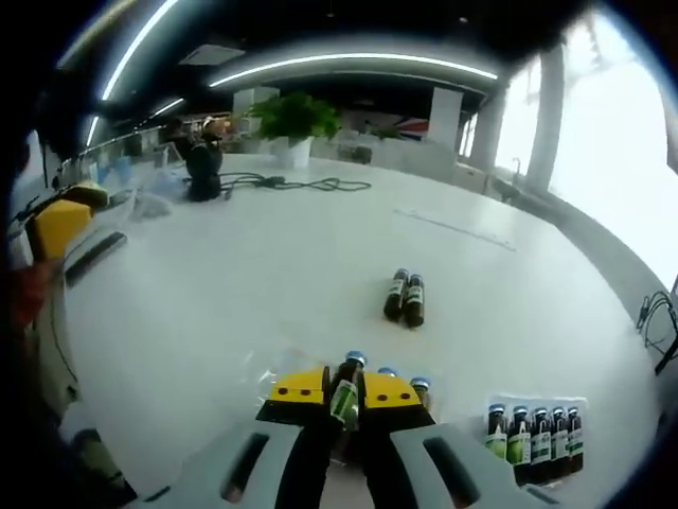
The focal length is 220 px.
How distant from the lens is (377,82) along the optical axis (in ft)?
12.60

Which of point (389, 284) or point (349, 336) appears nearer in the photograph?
point (349, 336)

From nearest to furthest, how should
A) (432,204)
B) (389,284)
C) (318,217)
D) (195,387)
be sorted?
(195,387) → (389,284) → (318,217) → (432,204)

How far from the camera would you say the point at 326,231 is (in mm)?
352

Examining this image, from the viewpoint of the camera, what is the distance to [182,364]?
0.427 feet

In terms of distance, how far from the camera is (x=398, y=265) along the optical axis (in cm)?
28.8

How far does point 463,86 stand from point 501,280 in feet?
16.66

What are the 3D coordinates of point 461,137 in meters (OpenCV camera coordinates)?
(2.628, -2.879, 4.200)

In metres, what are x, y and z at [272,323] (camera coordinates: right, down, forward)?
(-0.069, 0.057, 0.186)

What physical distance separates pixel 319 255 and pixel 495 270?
0.903 feet

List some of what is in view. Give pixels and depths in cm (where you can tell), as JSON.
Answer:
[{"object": "white table", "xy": [265, 276], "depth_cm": 24.2}, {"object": "white box", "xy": [535, 459]}, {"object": "potted plant", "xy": [297, 119], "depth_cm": 65.7}, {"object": "small dark medicine bottle", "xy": [345, 391]}]

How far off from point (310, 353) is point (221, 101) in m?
6.54

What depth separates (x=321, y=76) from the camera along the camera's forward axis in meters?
3.95

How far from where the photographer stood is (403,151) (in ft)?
4.76

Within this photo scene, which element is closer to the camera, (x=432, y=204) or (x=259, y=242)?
(x=259, y=242)

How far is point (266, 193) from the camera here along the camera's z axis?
505 mm

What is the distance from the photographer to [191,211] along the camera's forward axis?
0.39m

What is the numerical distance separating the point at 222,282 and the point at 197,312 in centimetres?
5.0
